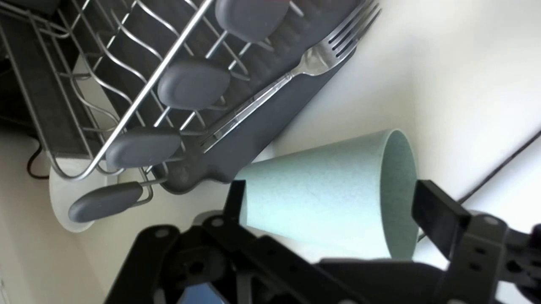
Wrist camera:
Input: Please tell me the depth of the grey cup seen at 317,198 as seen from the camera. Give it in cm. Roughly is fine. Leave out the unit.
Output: 19
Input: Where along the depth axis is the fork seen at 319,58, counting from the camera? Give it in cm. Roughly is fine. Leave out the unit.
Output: 26
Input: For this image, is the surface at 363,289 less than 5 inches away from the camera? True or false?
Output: True.
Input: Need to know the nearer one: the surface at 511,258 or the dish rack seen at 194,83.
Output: surface at 511,258
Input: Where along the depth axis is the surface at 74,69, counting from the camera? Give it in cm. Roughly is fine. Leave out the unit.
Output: 40
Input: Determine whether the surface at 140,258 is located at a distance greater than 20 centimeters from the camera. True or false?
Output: False.
